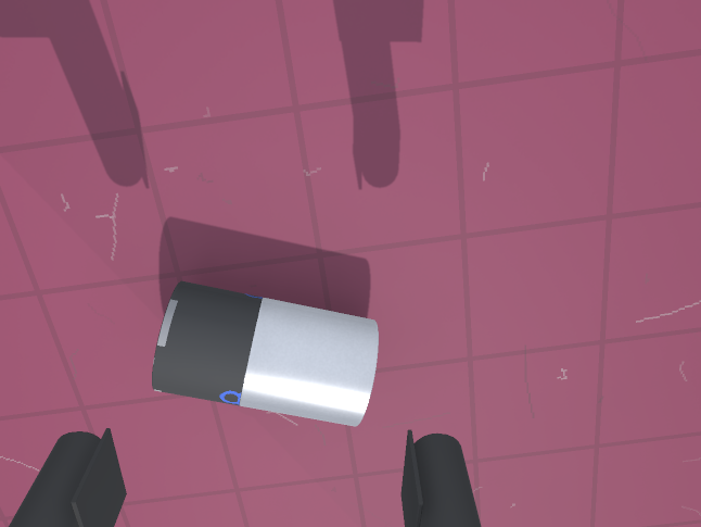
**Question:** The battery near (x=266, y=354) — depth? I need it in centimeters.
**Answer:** 15.3 centimeters.

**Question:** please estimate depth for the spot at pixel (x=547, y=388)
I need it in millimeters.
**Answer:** 198 millimeters.

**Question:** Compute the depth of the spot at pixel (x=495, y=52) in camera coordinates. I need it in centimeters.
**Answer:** 15.3 centimeters.

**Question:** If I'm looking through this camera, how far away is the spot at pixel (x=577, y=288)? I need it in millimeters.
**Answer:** 183 millimeters.

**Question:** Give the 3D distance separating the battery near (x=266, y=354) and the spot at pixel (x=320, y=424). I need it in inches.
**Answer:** 2.3 inches.

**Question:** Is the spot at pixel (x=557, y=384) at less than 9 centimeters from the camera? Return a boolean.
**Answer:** False

